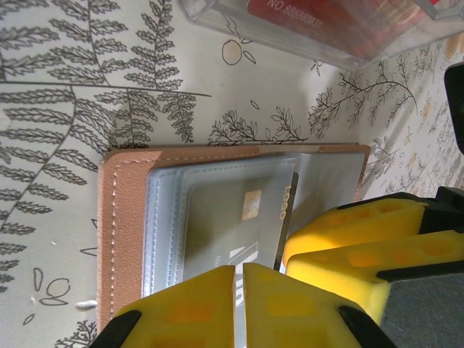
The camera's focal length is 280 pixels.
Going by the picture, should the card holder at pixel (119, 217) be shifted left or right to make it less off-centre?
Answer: right
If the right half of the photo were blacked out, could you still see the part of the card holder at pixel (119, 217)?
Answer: yes
